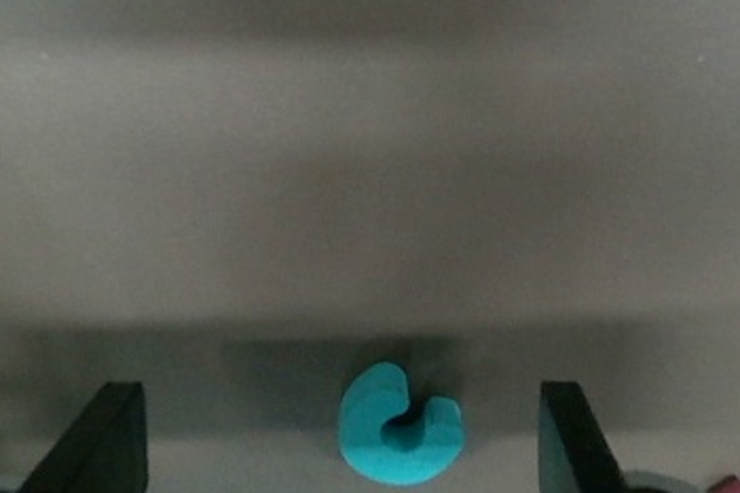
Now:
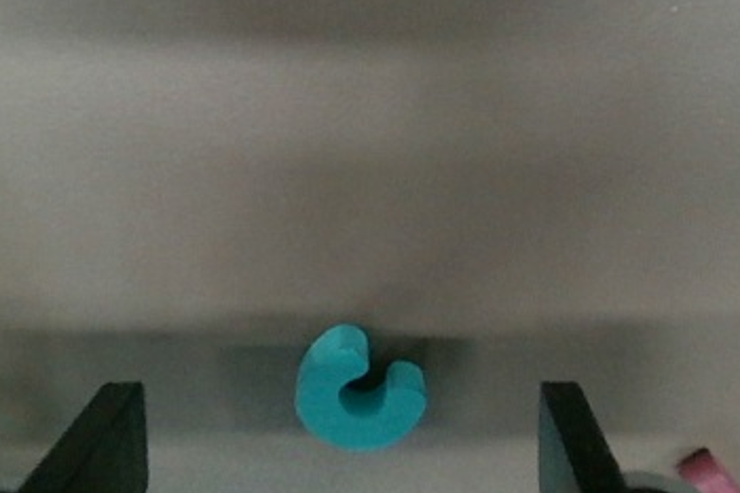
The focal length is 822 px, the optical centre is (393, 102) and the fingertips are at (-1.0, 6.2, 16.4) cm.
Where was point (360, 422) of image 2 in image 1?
[400, 456]
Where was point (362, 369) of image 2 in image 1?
[403, 406]
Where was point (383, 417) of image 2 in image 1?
[423, 453]
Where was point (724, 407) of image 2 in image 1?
out of view
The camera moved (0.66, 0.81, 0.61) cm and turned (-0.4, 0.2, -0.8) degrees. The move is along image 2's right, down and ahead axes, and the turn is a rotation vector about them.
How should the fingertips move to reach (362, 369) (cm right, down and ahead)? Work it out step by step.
In image 1: (403, 406)
Lens distortion: small
With the camera's turn undone = (403, 406) rotated by (0.4, -0.2, 0.8) degrees = (396, 400)
Disparity in x = 396 − 362 = 34 px
Pixels from centre = 396 − 393 = 3 px
Depth = (focal length × move right − pixels from centre × move ahead) / disparity = (822 × 0.66 − 3 × 0.61) / 34 = (542.52 − 1.83) / 34 = 540.69 / 34 = 15.9 cm
Right of the camera = (x − centre x) × depth / focal length = (362 − 393) × 15.9 / 822 = -0.6 cm
Down from the camera = (y − centre y) × depth / focal length = (369 − 102) × 15.9 / 822 = 5.2 cm
From the fingertips = (right, down, depth) − fingertips = (-0.6, 5.2, 15.9) − (-1.0, 6.2, 16.4) = (0.4, -1.0, -0.5) cm
Between the fingers? maybe
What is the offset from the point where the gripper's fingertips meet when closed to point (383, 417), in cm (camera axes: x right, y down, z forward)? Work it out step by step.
In image 1: (423, 453)
Lens distortion: small
With the camera's turn undone = (423, 453) rotated by (0.4, -0.2, 0.8) degrees = (415, 447)
Disparity in x = 415 − 383 = 32 px
Pixels from centre = 415 − 393 = 22 px
Depth = (focal length × move right − pixels from centre × move ahead) / disparity = (822 × 0.66 − 22 × 0.61) / 32 = (542.52 − 13.42) / 32 = 529.1 / 32 = 16.5 cm
Right of the camera = (x − centre x) × depth / focal length = (383 − 393) × 16.5 / 822 = -0.2 cm
Down from the camera = (y − centre y) × depth / focal length = (417 − 102) × 16.5 / 822 = 6.3 cm
From the fingertips = (right, down, depth) − fingertips = (-0.2, 6.3, 16.5) − (-1.0, 6.2, 16.4) = (0.8, 0.1, 0.1) cm
Between the fingers? yes
